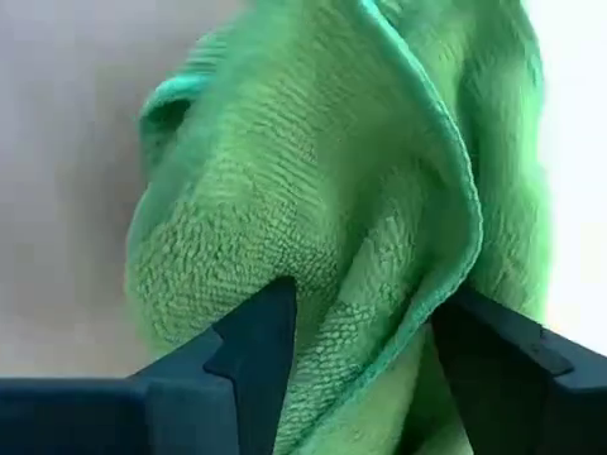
1. What's the camera's distance to pixel column 520, row 229?
approximately 9 cm
2. What's the distance from my viewpoint to the cloth at column 350, row 216?
approximately 10 cm
3. What's the depth to pixel column 344, row 94?
approximately 9 cm
4. How far away does pixel column 460, row 305 sit from the point where this was shot?
approximately 8 cm
5. Work out which of pixel column 441, row 300 and pixel column 514, row 392 is closer to the camera.
pixel column 514, row 392
6. distance camera pixel column 524, row 339
approximately 7 cm
7. From the camera, how far is pixel column 5, row 20?
approximately 9 cm
8. Distance from the cloth at column 350, row 216 to pixel column 441, row 300?
approximately 3 cm
